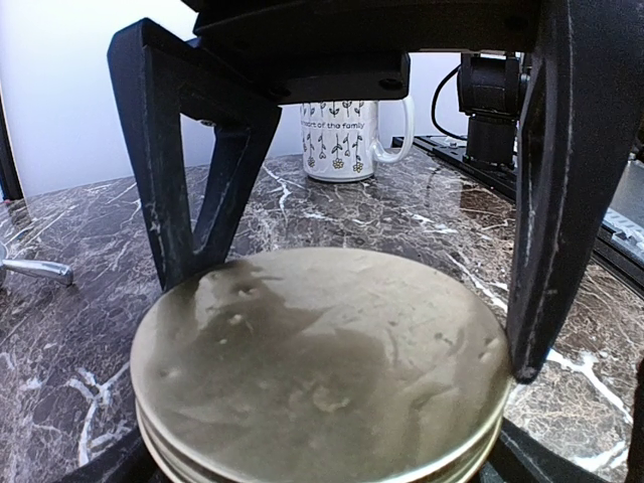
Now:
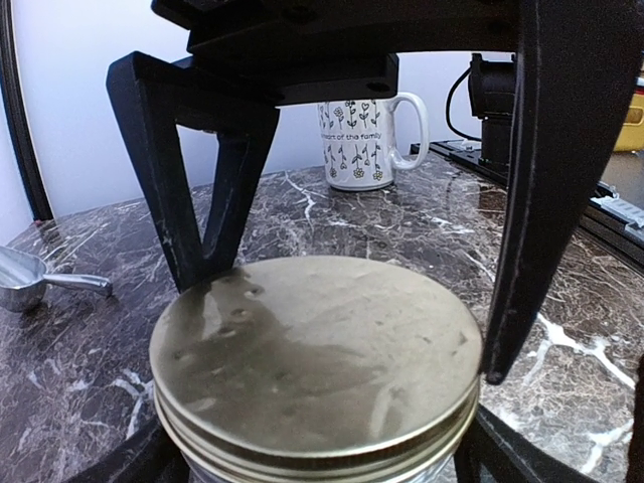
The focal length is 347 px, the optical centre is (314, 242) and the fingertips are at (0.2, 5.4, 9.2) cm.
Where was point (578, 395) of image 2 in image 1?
[565, 416]
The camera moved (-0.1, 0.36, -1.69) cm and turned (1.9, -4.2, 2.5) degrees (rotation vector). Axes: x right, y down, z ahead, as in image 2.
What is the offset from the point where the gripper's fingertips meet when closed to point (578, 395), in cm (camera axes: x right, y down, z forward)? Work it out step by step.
Same point in image 1: (565, 416)
Lens distortion: large, but it has little effect on this depth
With the camera's turn undone = (565, 416) rotated by (-1.9, 4.2, -2.5) degrees = (619, 429)
Parallax in x = 619 − 578 = 41 px
Pixels from centre = 619 − 314 = 305 px
Depth = (focal length × move right − pixels from centre × move ahead) ÷ parallax = (347 × (-0.1) − 305 × (-1.69)) ÷ 41 = (-34.7 − (-515.45)) ÷ 41 = 480.75 ÷ 41 = 11.7 cm
Right of the camera ≈ 12.2 cm
Down from the camera ≈ 7.1 cm
Offset = (right, down, depth) − fingertips = (12.2, 7.1, 11.7) − (0.2, 5.4, 9.2) = (12.0, 1.7, 2.5) cm
If I closed now, would that point be between the fingertips? no
